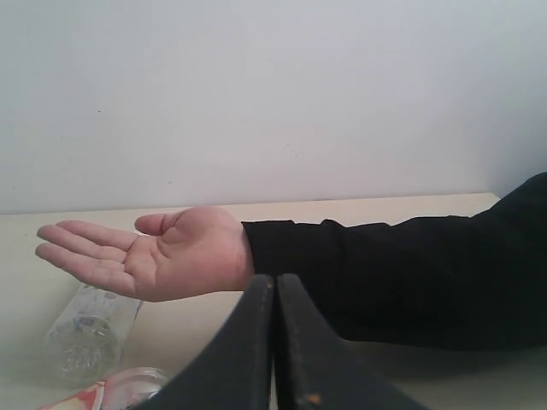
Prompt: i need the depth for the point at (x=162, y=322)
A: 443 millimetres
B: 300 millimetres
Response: A

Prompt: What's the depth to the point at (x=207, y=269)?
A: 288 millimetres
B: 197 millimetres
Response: A

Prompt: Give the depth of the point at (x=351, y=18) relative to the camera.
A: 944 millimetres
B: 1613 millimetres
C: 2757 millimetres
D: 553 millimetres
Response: D

